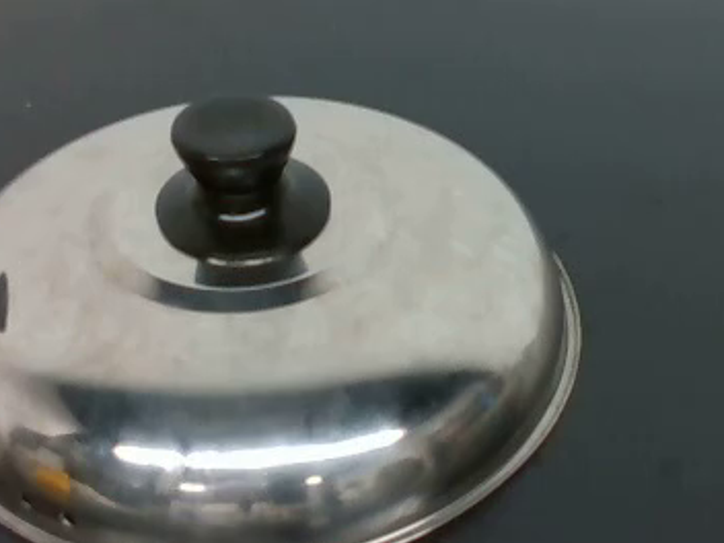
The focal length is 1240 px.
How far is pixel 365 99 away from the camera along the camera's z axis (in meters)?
0.514

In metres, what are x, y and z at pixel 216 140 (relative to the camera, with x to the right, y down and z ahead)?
(-0.043, -0.039, 0.379)

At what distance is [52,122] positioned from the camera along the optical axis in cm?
51.3

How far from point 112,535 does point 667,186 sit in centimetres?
24.1

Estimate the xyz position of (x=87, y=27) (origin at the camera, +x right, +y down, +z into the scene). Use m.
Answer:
(-0.123, -0.109, 0.575)

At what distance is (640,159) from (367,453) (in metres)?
0.197

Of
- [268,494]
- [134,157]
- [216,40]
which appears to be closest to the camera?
[268,494]

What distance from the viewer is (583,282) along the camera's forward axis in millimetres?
415

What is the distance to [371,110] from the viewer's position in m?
0.507

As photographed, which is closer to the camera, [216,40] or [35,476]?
[35,476]

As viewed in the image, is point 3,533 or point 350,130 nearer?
point 3,533

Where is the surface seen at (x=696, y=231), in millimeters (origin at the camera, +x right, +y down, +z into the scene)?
(118, -14, 438)

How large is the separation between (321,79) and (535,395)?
21.2 centimetres

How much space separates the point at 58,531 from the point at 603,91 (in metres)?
0.289

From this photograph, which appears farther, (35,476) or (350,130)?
(350,130)

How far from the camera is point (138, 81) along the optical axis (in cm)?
53.7

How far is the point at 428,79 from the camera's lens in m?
0.526

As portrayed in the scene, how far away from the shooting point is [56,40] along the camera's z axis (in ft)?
1.863

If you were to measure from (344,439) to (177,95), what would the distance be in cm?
23.4

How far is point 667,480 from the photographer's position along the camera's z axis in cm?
34.8

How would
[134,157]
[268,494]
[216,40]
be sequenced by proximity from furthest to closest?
[216,40]
[134,157]
[268,494]

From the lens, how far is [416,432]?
1.115ft

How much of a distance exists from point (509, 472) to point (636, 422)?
4.4 centimetres
